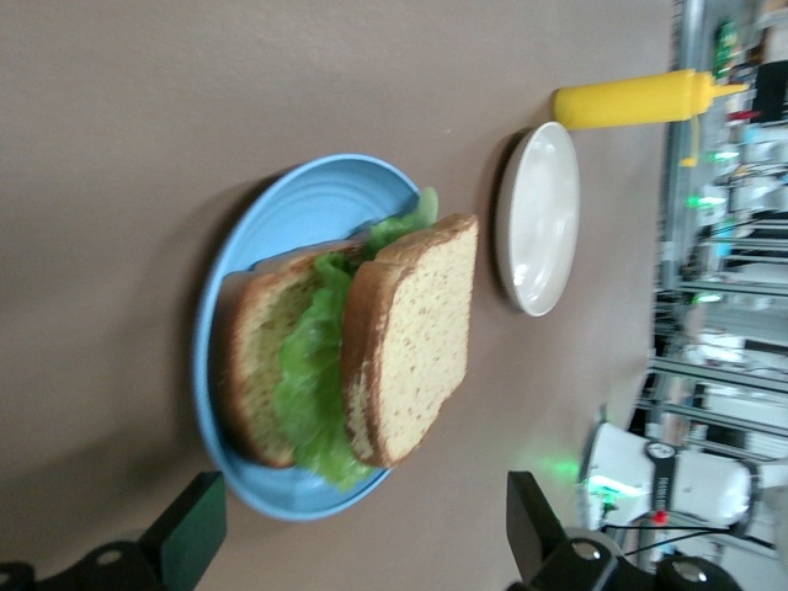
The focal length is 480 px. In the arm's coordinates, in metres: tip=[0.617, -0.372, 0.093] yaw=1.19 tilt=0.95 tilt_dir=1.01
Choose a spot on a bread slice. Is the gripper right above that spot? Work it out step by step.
Bread slice: pixel (406, 323)
Going straight down, the gripper lands at: (218, 416)
Gap right in the image ≈ 0.064 m
Gap up in the image ≈ 0.036 m
Image right, in the arm's axes = (cos(yaw), sin(yaw)) = (cos(1.19), sin(1.19)) = (0.372, 0.928)
Image up, in the arm's axes = (-sin(yaw), cos(yaw)) = (-0.928, 0.372)
Move = gap right · image right + gap up · image up = 0.064 · (0.372, 0.928) + 0.036 · (-0.928, 0.372) = (-0.010, 0.073) m
New position = tip + move = (0.617, -0.372) + (-0.010, 0.073) = (0.607, -0.299) m
Distance to move = √((-0.010)² + 0.073²) = 0.074 m
Lined up (within 0.02 m)? 0.074 ≥ 0.02, so no
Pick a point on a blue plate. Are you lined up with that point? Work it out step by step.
Blue plate: pixel (333, 196)
Going straight down, the gripper lands at: (218, 416)
Gap right in the image ≈ 0.094 m
Gap up in the image ≈ 0.095 m
Image right, in the arm's axes = (cos(yaw), sin(yaw)) = (cos(1.19), sin(1.19)) = (0.372, 0.928)
Image up, in the arm's axes = (-sin(yaw), cos(yaw)) = (-0.928, 0.372)
Move = gap right · image right + gap up · image up = 0.094 · (0.372, 0.928) + 0.095 · (-0.928, 0.372) = (-0.053, 0.123) m
New position = tip + move = (0.617, -0.372) + (-0.053, 0.123) = (0.564, -0.249) m
Distance to move = √((-0.053)² + 0.123²) = 0.134 m
Lined up (within 0.02 m)? 0.134 ≥ 0.02, so no
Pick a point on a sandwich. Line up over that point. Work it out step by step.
Sandwich: pixel (340, 339)
Going straight down, the gripper lands at: (218, 416)
Gap right in the image ≈ 0.040 m
Gap up in the image ≈ 0.032 m
Image right, in the arm's axes = (cos(yaw), sin(yaw)) = (cos(1.19), sin(1.19)) = (0.372, 0.928)
Image up, in the arm's axes = (-sin(yaw), cos(yaw)) = (-0.928, 0.372)
Move = gap right · image right + gap up · image up = 0.040 · (0.372, 0.928) + 0.032 · (-0.928, 0.372) = (-0.015, 0.049) m
New position = tip + move = (0.617, -0.372) + (-0.015, 0.049) = (0.602, -0.323) m
Distance to move = √((-0.015)² + 0.049²) = 0.051 m
Already lined up (within 0.02 m)? 0.051 ≥ 0.02, so no
